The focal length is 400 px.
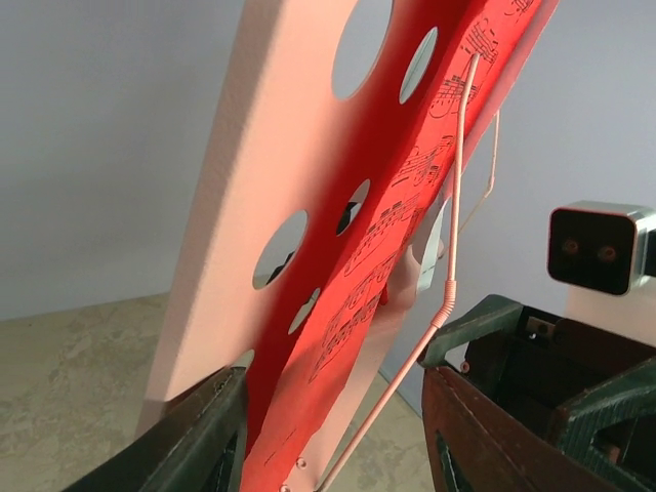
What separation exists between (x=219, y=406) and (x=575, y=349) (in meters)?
0.199

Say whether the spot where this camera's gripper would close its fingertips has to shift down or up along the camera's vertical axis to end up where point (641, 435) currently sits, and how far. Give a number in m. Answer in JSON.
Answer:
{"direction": "down", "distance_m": 0.045}

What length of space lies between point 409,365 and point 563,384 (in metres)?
0.093

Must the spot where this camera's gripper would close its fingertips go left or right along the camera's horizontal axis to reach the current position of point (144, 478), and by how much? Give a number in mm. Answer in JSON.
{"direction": "left", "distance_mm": 25}

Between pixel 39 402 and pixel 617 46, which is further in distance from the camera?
pixel 617 46

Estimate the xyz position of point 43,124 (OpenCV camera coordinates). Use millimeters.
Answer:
(-354, -152, 490)

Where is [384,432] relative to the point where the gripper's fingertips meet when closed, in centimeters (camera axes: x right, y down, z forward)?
(10.3, 31.3, 65.4)

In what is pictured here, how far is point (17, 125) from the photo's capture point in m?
0.474

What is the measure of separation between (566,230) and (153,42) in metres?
0.531

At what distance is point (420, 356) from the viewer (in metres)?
0.190

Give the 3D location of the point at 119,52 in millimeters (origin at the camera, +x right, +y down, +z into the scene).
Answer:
(-263, -244, 497)

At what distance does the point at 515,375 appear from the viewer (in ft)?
0.755

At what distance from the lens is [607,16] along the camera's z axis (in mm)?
594

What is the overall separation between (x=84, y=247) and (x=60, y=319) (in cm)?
13.6

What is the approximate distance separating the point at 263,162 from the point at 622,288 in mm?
208

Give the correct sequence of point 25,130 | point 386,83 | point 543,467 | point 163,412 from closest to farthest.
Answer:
point 543,467 < point 163,412 < point 386,83 < point 25,130

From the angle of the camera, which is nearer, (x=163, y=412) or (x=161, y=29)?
(x=163, y=412)

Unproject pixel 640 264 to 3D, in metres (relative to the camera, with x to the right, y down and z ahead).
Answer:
(0.152, 0.009, 0.194)

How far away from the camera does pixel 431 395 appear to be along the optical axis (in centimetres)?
9.0

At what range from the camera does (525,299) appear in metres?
0.717

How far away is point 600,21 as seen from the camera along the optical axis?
23.64 inches

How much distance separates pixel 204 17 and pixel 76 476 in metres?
0.615

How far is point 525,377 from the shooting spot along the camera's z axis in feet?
0.739

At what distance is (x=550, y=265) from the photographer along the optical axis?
229 millimetres

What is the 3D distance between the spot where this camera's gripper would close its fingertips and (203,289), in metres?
0.045

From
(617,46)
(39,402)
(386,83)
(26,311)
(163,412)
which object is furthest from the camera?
(26,311)
